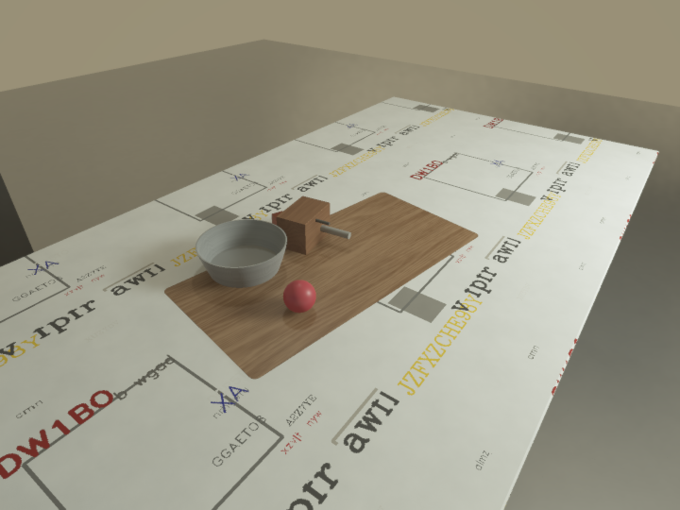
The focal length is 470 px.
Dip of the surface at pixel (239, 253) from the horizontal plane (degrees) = 0
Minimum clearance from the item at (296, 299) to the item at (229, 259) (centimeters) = 4.7
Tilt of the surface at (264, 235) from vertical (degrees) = 17
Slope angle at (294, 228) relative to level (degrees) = 90
